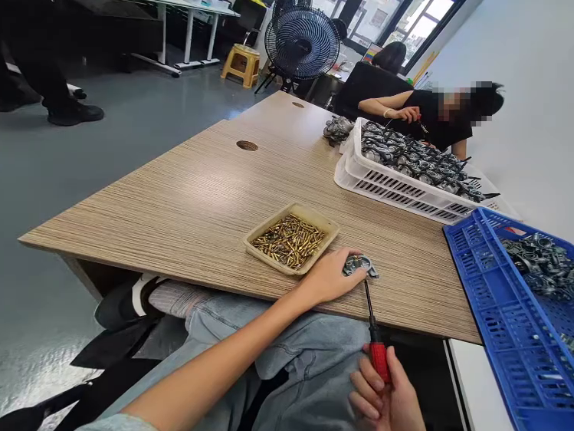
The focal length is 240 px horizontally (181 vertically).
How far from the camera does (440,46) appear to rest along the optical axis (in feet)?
10.06

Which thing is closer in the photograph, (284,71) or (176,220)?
(176,220)

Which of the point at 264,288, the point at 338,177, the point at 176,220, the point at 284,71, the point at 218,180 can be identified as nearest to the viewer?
the point at 264,288

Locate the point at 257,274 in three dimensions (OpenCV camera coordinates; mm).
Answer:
(-45, 127, 418)

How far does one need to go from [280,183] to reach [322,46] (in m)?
1.39

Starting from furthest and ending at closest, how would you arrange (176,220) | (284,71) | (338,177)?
(284,71) > (338,177) > (176,220)

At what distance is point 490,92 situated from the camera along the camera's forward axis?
0.88 metres

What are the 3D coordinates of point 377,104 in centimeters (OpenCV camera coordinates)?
(48.1, -78.5, 119.0)

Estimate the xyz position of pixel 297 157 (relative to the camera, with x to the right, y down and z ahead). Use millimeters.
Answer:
(36, -242, 753)

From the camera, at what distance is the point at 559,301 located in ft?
2.00

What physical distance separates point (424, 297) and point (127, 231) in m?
0.57

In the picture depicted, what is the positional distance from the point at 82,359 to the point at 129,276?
1.859 ft

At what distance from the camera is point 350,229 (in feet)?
1.87

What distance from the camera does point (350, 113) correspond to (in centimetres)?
185.2

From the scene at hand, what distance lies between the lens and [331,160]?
31.55 inches

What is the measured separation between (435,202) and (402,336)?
52.1 cm

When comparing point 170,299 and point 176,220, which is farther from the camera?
point 170,299

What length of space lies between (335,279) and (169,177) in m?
0.41

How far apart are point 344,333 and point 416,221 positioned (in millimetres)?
479

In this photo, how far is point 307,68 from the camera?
152.3 cm

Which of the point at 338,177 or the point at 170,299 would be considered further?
the point at 338,177

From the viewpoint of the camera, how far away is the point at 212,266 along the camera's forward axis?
16.14 inches

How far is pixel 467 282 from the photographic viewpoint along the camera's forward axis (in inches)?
21.47
